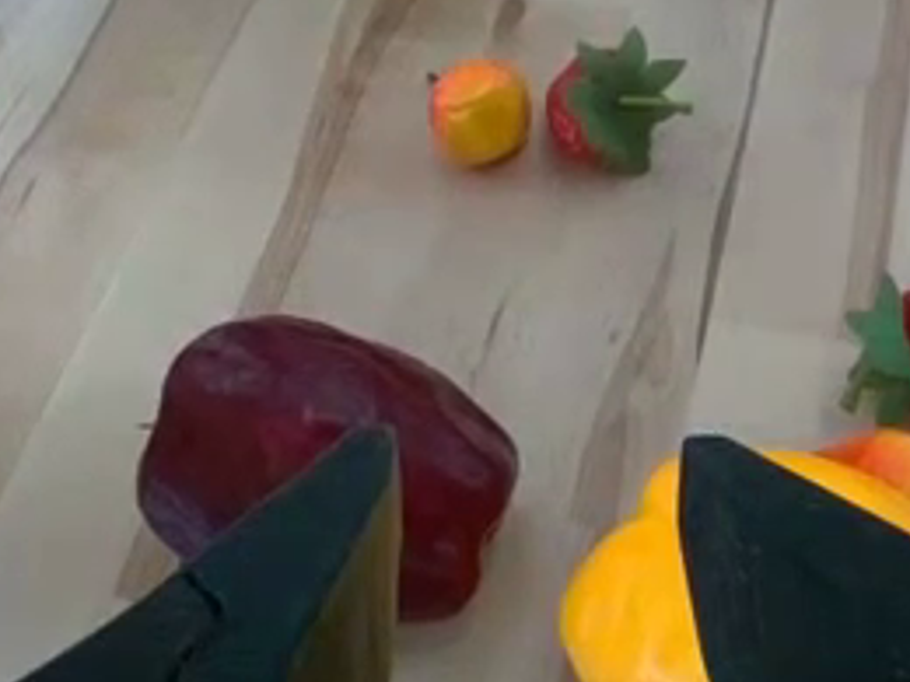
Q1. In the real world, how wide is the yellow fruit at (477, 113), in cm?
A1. About 2.8 centimetres

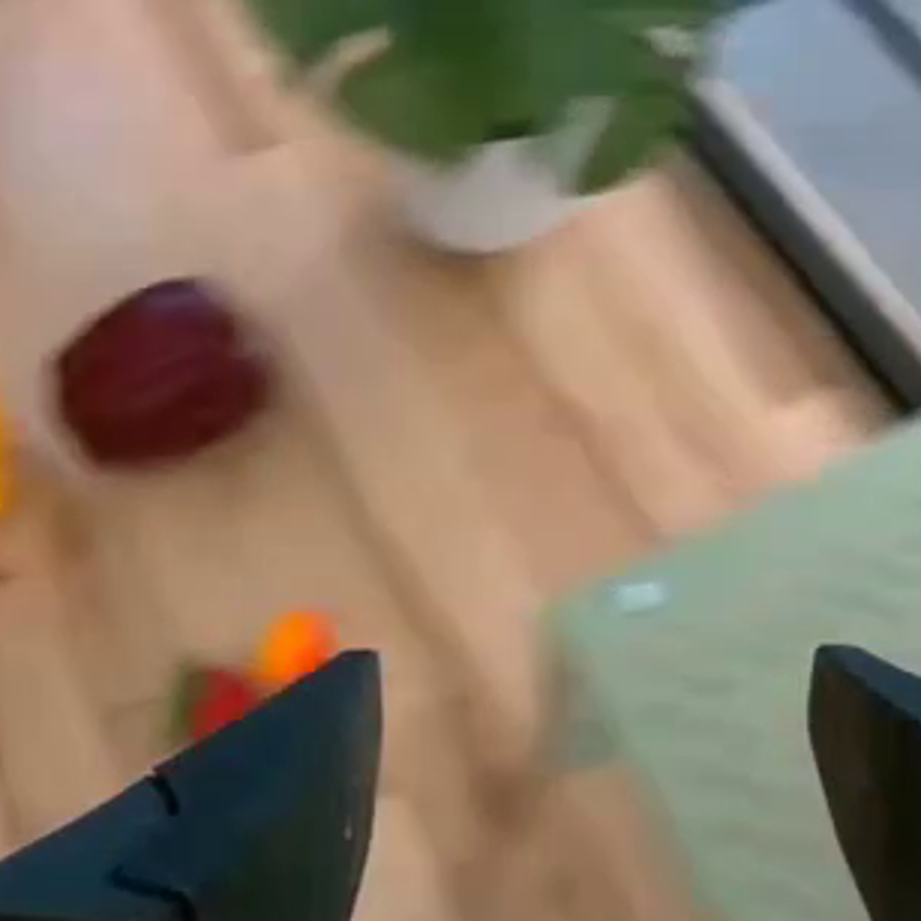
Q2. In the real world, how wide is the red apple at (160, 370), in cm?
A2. About 7.7 centimetres

